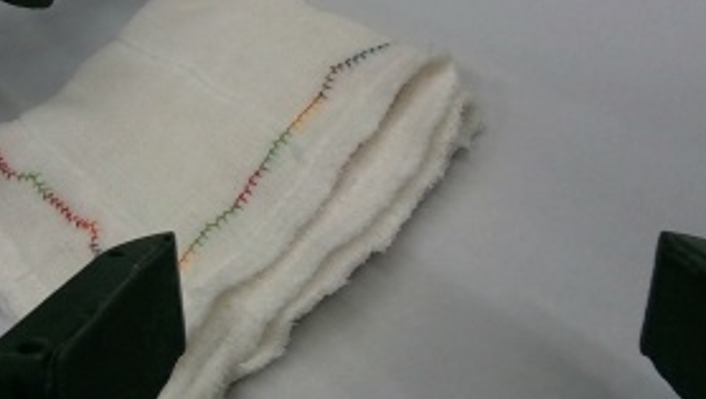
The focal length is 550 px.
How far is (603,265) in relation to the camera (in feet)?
0.441

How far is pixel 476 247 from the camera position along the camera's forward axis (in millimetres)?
146

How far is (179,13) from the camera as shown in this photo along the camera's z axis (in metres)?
0.207

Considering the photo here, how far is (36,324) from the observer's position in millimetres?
67

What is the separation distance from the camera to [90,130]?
0.179 meters

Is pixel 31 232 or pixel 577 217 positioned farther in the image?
pixel 31 232

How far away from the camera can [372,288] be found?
0.147 meters

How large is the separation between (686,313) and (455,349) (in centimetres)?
6.1

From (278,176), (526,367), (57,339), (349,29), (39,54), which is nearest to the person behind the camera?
(57,339)

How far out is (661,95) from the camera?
0.517 ft

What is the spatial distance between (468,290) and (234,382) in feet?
0.212

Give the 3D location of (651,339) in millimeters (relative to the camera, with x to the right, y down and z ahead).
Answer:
(49, 23, 89)

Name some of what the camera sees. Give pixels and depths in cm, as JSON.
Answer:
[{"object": "towel", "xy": [204, 156], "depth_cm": 16.6}]

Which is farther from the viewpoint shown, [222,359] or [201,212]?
[201,212]

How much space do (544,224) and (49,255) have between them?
0.455 ft

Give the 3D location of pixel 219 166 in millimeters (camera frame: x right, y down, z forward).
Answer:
(-39, -9, 162)

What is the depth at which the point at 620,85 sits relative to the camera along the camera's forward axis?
0.163 m

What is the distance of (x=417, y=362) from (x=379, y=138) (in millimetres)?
61
